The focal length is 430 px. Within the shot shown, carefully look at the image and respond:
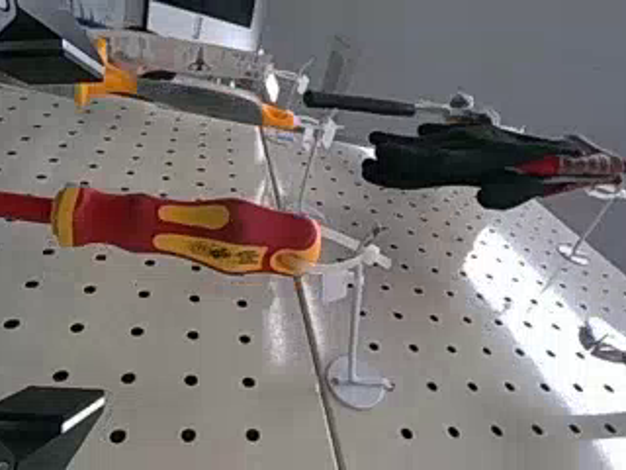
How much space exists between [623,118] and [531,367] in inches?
36.23

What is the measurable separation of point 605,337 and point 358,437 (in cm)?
17.3

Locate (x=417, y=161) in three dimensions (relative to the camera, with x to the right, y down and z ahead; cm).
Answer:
(8.2, -5.7, 33.2)

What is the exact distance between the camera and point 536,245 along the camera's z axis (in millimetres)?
481

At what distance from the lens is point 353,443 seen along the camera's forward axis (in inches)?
8.28

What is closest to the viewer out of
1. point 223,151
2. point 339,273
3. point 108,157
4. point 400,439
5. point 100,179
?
point 339,273

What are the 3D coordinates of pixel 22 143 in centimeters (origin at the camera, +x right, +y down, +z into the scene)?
(-24.3, -7.6, 34.9)

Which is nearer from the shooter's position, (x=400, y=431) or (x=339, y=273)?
(x=339, y=273)

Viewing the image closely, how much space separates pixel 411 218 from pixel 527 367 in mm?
189

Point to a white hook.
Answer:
[357,324]

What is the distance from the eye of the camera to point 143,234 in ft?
0.51

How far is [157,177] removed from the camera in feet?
1.21

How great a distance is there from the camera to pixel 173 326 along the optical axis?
23.7 centimetres

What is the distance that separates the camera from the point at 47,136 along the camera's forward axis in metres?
0.37

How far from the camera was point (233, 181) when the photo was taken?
40.4cm

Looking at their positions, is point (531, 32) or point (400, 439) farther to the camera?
point (531, 32)

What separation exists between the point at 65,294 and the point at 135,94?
143 mm

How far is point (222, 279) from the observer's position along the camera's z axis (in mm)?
282
